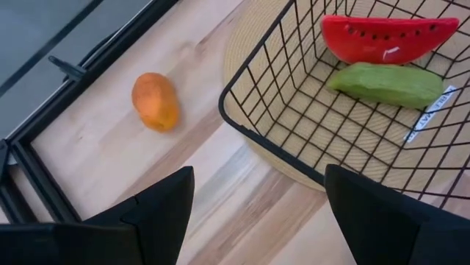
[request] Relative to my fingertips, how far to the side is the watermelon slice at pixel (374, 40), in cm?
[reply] It's 16.0 cm right.
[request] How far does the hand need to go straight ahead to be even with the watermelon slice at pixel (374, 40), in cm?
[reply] Approx. 21.9 cm.
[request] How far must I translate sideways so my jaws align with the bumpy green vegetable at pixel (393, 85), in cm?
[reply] Looks like 17.8 cm right.
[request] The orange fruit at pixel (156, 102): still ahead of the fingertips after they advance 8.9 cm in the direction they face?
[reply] yes
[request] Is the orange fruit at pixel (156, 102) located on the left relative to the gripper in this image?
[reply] yes
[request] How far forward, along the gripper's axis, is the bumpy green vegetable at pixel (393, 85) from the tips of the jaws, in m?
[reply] Roughly 0.191 m.
